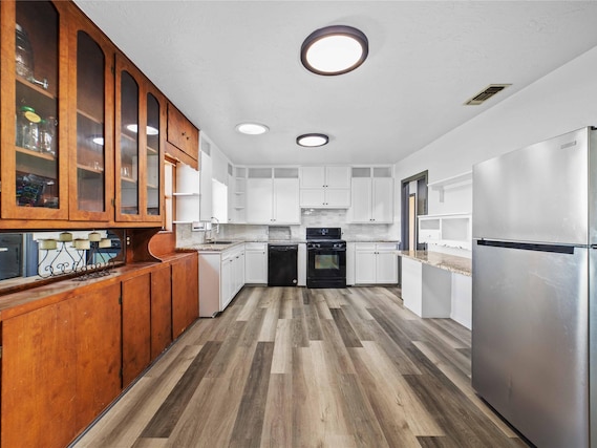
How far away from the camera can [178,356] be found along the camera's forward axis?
2.30 meters

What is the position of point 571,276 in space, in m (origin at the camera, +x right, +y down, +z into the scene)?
(1.27, 0.25, 1.26)

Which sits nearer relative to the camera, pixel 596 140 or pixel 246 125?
pixel 596 140

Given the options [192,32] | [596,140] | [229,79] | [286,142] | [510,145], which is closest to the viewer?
[596,140]

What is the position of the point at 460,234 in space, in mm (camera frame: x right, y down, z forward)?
(1907, 127, 3154)

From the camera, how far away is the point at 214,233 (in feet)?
15.6

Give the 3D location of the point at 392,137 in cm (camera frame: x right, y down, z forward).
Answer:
(131, -120, 367)

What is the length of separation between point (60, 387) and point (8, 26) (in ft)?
5.41

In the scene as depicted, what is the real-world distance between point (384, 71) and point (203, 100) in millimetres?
1645

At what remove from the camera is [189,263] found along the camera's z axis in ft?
9.49

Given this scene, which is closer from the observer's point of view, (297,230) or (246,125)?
(246,125)

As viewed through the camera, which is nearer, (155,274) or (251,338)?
(155,274)

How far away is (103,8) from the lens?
1379mm

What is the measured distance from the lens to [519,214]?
1526 millimetres

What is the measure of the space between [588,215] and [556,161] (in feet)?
0.99

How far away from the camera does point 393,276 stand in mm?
5004

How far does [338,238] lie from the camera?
5.42 metres

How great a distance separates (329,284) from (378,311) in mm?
1353

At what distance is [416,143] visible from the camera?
3.92m

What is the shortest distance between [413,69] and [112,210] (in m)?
2.42

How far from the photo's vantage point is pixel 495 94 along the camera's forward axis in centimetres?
243

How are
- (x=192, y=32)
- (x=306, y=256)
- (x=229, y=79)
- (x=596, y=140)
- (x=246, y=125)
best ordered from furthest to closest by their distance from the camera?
1. (x=306, y=256)
2. (x=246, y=125)
3. (x=229, y=79)
4. (x=192, y=32)
5. (x=596, y=140)

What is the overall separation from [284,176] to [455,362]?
4.00m
